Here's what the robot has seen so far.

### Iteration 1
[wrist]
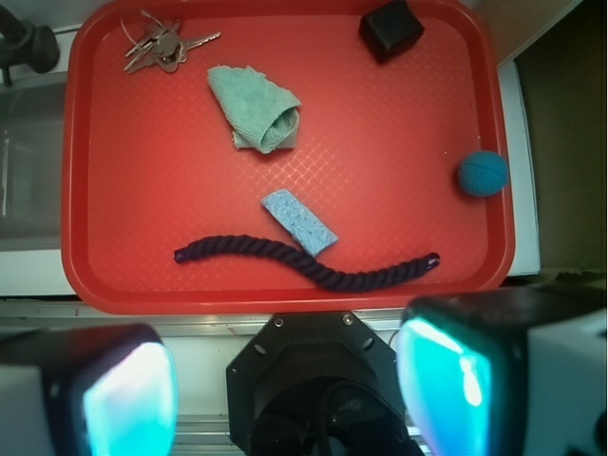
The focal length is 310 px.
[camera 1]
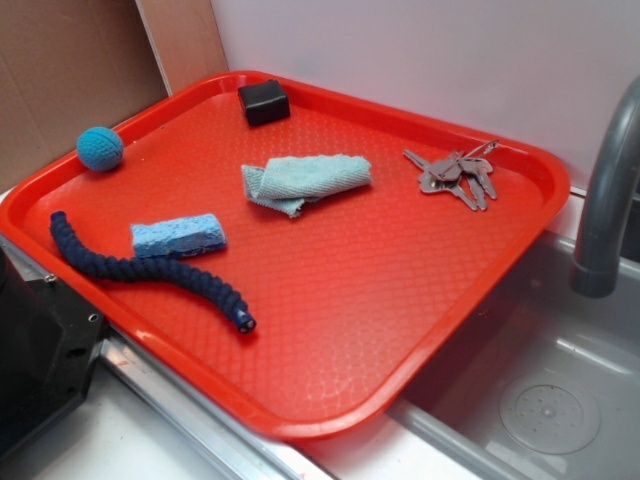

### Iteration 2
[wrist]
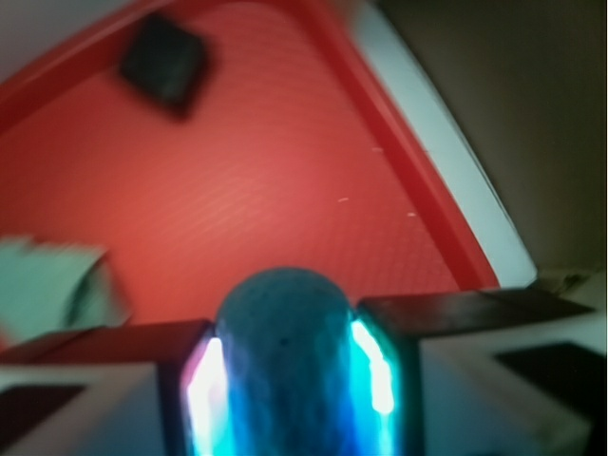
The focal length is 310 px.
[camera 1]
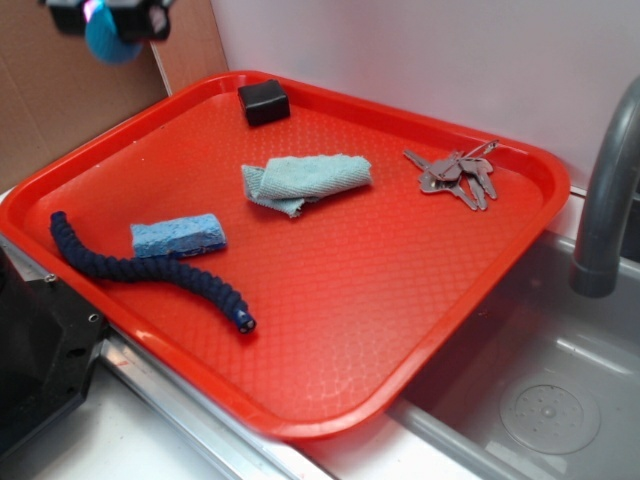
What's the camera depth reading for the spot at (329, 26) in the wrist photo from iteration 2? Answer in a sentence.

From where the picture was taken, the spot at (329, 26) in the wrist photo from iteration 2 is about 0.206m away.

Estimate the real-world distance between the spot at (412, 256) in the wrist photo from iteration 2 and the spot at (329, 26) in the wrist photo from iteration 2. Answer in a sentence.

As the crow flies, the spot at (412, 256) in the wrist photo from iteration 2 to the spot at (329, 26) in the wrist photo from iteration 2 is 0.169m.

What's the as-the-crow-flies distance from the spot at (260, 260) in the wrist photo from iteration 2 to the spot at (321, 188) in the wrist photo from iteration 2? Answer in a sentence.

The 3D distance between the spot at (260, 260) in the wrist photo from iteration 2 and the spot at (321, 188) in the wrist photo from iteration 2 comes to 0.065m.

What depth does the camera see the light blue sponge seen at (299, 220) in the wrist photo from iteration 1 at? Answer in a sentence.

The light blue sponge seen at (299, 220) in the wrist photo from iteration 1 has a depth from the camera of 0.297m.

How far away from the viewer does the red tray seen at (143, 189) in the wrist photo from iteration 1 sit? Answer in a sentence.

Relative to the camera, the red tray seen at (143, 189) in the wrist photo from iteration 1 sits at a depth of 0.309m.

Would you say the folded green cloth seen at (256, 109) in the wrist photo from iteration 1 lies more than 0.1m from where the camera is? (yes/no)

yes

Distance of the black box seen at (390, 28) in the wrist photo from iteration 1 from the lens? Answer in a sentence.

The black box seen at (390, 28) in the wrist photo from iteration 1 is at a depth of 0.299m.

